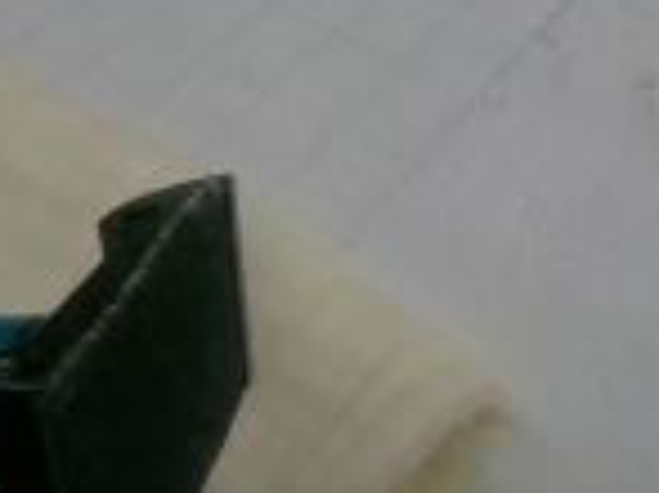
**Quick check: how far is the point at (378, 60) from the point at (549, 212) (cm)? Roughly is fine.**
6cm.

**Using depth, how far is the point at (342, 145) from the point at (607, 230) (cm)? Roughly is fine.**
6cm.

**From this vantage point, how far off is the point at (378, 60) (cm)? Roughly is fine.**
22cm.

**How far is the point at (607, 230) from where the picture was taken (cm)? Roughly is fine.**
18cm.

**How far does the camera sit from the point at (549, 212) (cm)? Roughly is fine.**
18cm.

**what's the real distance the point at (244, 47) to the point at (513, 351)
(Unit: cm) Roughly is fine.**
10cm.

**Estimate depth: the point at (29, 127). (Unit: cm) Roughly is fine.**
19cm.

